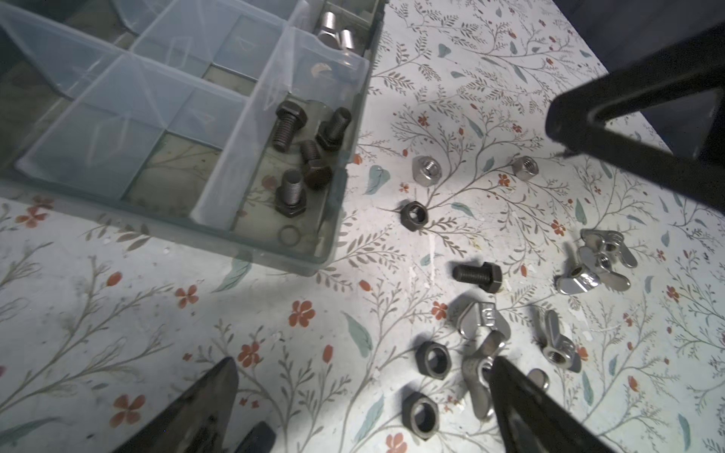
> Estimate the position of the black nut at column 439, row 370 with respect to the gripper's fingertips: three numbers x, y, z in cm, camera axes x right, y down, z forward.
(5.3, 4.1, 7.9)
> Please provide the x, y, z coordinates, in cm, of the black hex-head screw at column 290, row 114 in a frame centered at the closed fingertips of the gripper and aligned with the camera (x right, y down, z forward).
(-5.5, -13.3, 10.4)
